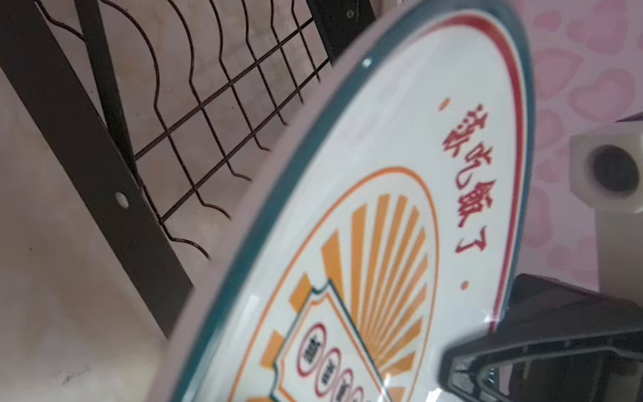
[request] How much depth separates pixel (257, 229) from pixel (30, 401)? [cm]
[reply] around 12.3 cm
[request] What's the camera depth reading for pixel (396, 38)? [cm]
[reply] around 9.0 cm
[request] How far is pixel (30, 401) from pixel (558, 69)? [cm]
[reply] around 82.5 cm
